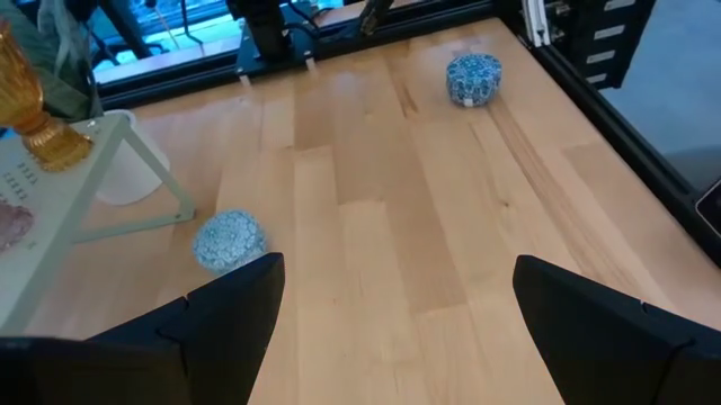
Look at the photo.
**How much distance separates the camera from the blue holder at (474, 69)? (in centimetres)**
The blue holder at (474, 69) sits about 41.8 cm away.

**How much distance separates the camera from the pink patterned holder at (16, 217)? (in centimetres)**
The pink patterned holder at (16, 217) sits about 23.3 cm away.

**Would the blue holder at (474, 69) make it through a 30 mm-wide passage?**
No

